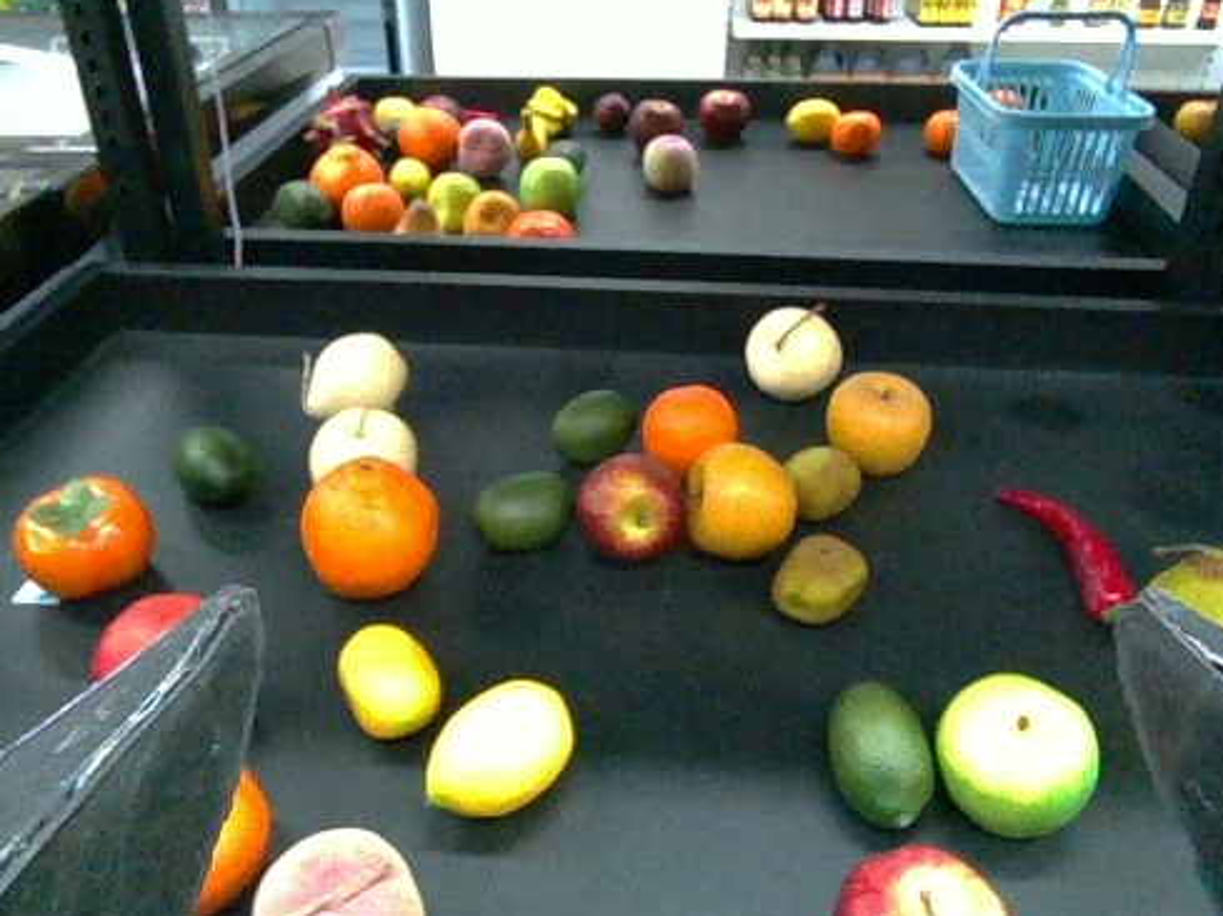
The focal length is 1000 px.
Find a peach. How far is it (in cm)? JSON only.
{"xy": [341, 907], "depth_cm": 45.3}
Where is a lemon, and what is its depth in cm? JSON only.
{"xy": [501, 744], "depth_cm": 55.4}
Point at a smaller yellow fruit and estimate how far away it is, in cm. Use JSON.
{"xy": [388, 679], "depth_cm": 60.3}
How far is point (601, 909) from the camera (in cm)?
52.7
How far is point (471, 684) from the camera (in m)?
0.66
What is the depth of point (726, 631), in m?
0.70
